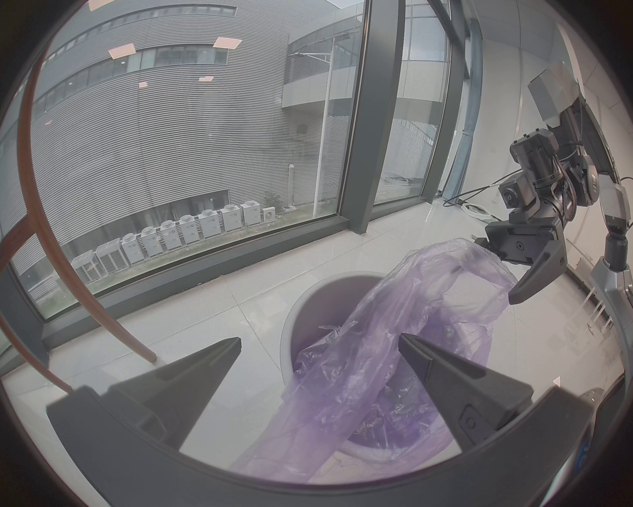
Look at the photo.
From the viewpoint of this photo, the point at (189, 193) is 16 inches away.
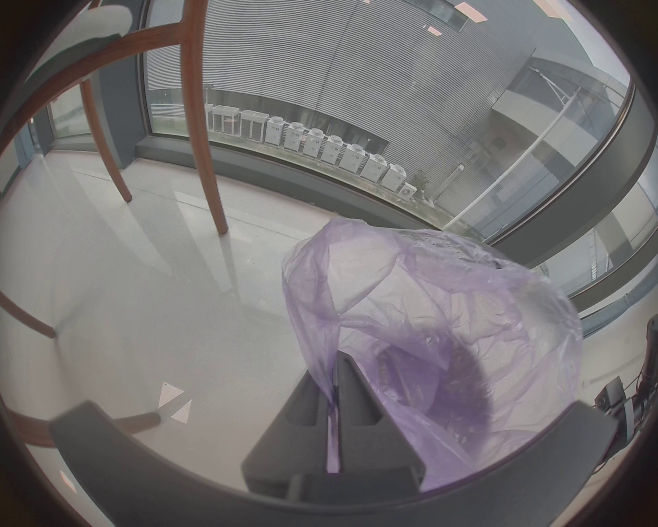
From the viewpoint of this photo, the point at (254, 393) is 10 inches away.
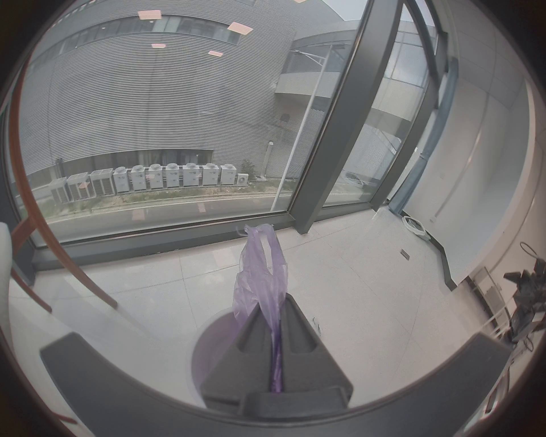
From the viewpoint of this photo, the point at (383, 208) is 78 inches away.
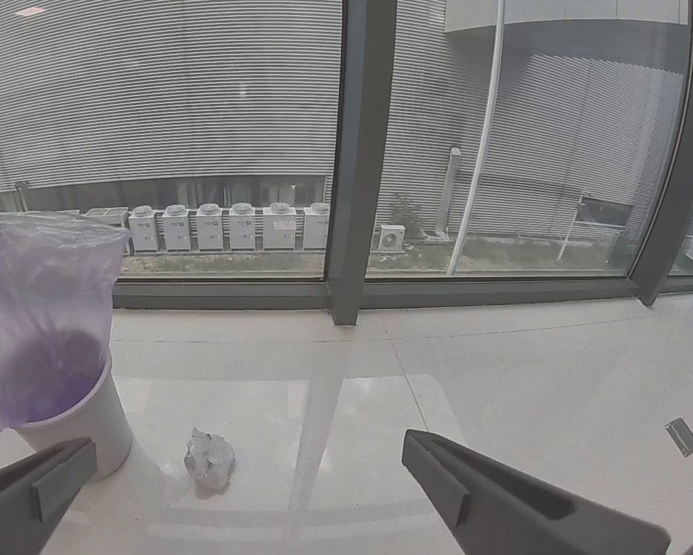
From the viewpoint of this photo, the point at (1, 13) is 16 inches away.
